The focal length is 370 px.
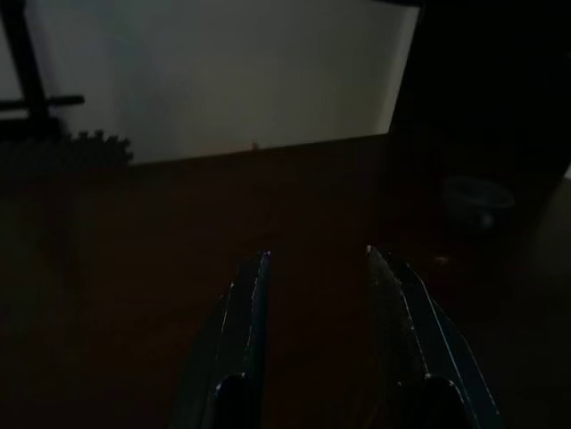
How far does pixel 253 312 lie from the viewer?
3.17 inches

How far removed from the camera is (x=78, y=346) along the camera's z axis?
0.269m

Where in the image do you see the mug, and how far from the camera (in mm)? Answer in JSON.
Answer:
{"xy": [479, 201], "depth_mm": 502}

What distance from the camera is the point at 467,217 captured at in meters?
0.503

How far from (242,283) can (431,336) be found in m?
0.044

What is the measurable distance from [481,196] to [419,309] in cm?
50.9

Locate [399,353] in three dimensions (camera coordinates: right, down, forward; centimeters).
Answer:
(2.4, 3.0, 7.8)

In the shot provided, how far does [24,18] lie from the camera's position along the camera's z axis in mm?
954

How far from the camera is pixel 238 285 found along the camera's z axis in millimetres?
90

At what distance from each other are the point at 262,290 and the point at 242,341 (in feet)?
0.063

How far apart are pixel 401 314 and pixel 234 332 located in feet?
0.121

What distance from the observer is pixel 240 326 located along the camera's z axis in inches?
3.02

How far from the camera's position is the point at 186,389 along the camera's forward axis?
0.065 m

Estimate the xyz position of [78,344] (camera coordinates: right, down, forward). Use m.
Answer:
(-0.157, 0.097, 0.271)

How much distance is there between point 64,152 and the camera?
3.557 ft
